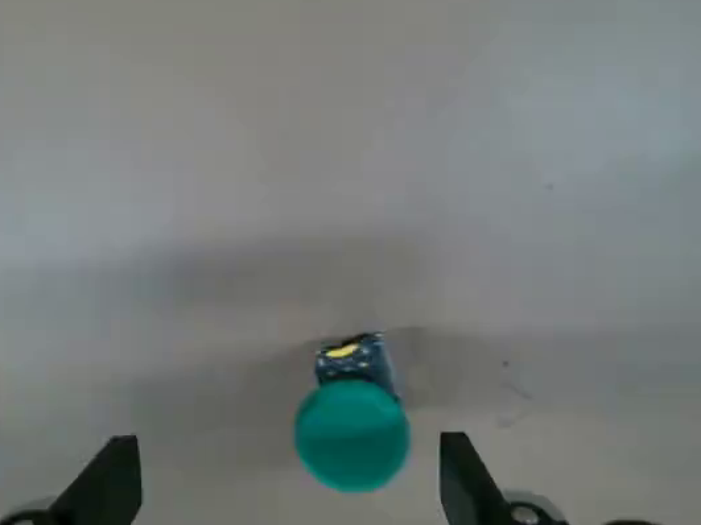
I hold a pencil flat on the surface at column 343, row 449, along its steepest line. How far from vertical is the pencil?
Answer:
84°
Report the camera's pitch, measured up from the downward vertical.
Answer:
7°
